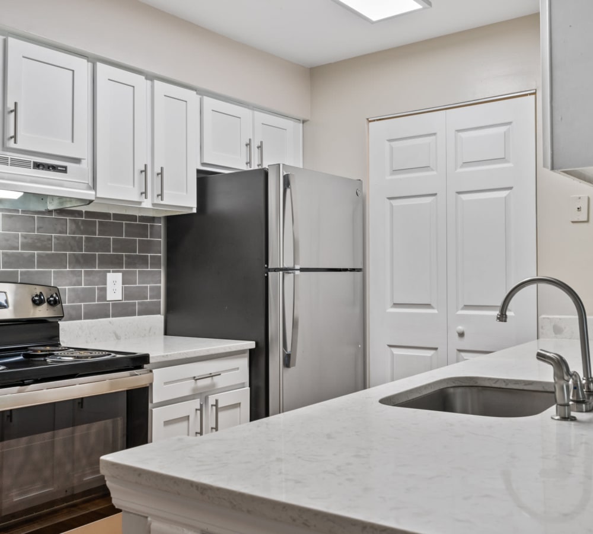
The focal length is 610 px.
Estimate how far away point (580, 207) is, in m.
2.91
